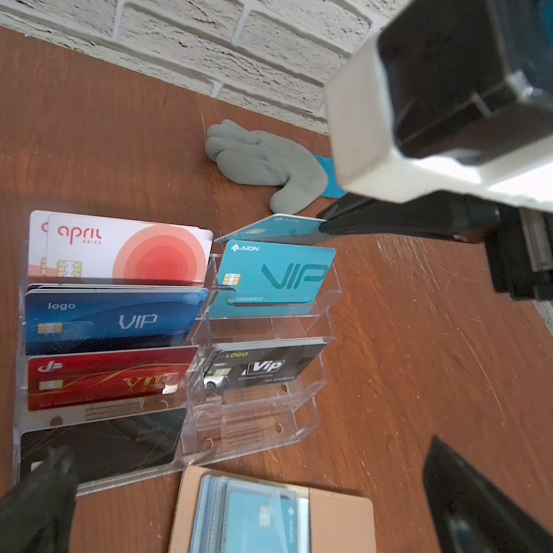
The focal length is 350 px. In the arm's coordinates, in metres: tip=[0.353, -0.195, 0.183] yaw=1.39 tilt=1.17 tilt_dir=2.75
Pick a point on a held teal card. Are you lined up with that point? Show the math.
Held teal card: pixel (270, 228)
Going straight down, the gripper lands at: (127, 514)
Gap right in the image ≈ 0.034 m
Gap up in the image ≈ 0.124 m
Image right, in the arm's axes = (cos(yaw), sin(yaw)) = (cos(1.39), sin(1.39)) = (0.180, 0.984)
Image up, in the arm's axes = (-sin(yaw), cos(yaw)) = (-0.984, 0.180)
Move = gap right × image right + gap up × image up = 0.034 × (0.180, 0.984) + 0.124 × (-0.984, 0.180) = (-0.116, 0.056) m
Target = tip + move = (0.353, -0.195) + (-0.116, 0.056) = (0.237, -0.139) m
Distance to move = √((-0.116)² + 0.056²) = 0.129 m
Lined up (within 0.02 m)? 0.129 ≥ 0.02, so no
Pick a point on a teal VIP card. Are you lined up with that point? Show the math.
Teal VIP card: pixel (276, 278)
Going straight down, the gripper lands at: (127, 514)
Gap right in the image ≈ 0.060 m
Gap up in the image ≈ 0.123 m
Image right, in the arm's axes = (cos(yaw), sin(yaw)) = (cos(1.39), sin(1.39)) = (0.180, 0.984)
Image up, in the arm's axes = (-sin(yaw), cos(yaw)) = (-0.984, 0.180)
Move = gap right × image right + gap up × image up = 0.060 × (0.180, 0.984) + 0.123 × (-0.984, 0.180) = (-0.110, 0.081) m
Target = tip + move = (0.353, -0.195) + (-0.110, 0.081) = (0.243, -0.114) m
Distance to move = √((-0.110)² + 0.081²) = 0.137 m
Lined up (within 0.02 m)? 0.137 ≥ 0.02, so no
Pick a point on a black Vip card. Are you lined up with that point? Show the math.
Black Vip card: pixel (264, 366)
Going straight down, the gripper lands at: (127, 514)
Gap right in the image ≈ 0.070 m
Gap up in the image ≈ 0.080 m
Image right, in the arm's axes = (cos(yaw), sin(yaw)) = (cos(1.39), sin(1.39)) = (0.180, 0.984)
Image up, in the arm's axes = (-sin(yaw), cos(yaw)) = (-0.984, 0.180)
Move = gap right × image right + gap up × image up = 0.070 × (0.180, 0.984) + 0.080 × (-0.984, 0.180) = (-0.066, 0.083) m
Target = tip + move = (0.353, -0.195) + (-0.066, 0.083) = (0.287, -0.112) m
Distance to move = √((-0.066)² + 0.083²) = 0.106 m
Lined up (within 0.02 m)? 0.106 ≥ 0.02, so no
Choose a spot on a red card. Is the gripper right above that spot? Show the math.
Red card: pixel (107, 378)
Going straight down, the gripper lands at: (127, 514)
Gap right in the image ≈ -0.033 m
Gap up in the image ≈ 0.056 m
Image right, in the arm's axes = (cos(yaw), sin(yaw)) = (cos(1.39), sin(1.39)) = (0.180, 0.984)
Image up, in the arm's axes = (-sin(yaw), cos(yaw)) = (-0.984, 0.180)
Move = gap right × image right + gap up × image up = -0.033 × (0.180, 0.984) + 0.056 × (-0.984, 0.180) = (-0.061, -0.022) m
Target = tip + move = (0.353, -0.195) + (-0.061, -0.022) = (0.292, -0.217) m
Distance to move = √((-0.061)² + (-0.022)²) = 0.065 m
Lined up (within 0.02 m)? 0.065 ≥ 0.02, so no
